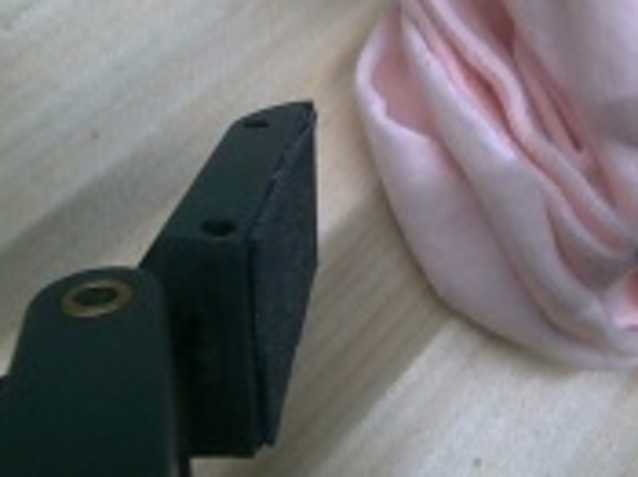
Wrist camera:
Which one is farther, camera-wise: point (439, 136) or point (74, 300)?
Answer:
point (439, 136)
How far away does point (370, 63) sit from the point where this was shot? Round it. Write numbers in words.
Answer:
thirteen centimetres
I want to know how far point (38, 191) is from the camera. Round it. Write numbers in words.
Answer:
twelve centimetres
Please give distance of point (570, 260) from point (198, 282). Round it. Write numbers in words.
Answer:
six centimetres
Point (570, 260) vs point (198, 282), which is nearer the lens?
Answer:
point (198, 282)
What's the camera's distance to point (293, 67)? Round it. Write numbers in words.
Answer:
fourteen centimetres
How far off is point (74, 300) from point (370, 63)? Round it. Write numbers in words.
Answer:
eight centimetres
